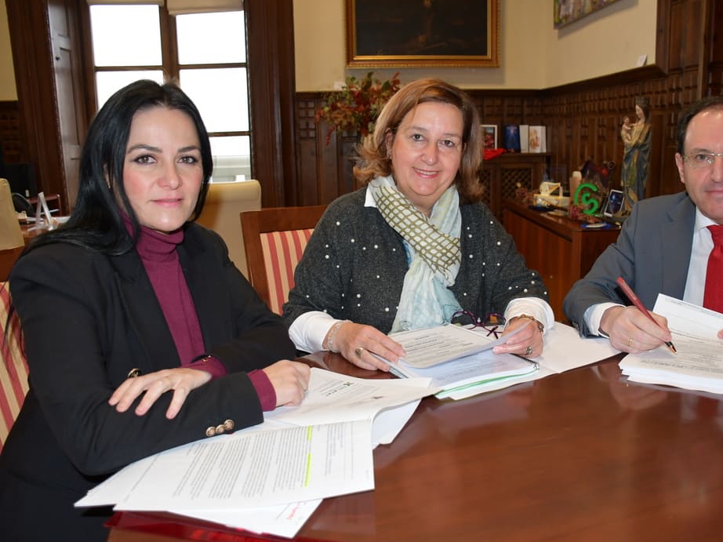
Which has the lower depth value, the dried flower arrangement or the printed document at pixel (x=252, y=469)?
the printed document
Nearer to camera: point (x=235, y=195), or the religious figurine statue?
point (x=235, y=195)
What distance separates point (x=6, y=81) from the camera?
398 cm
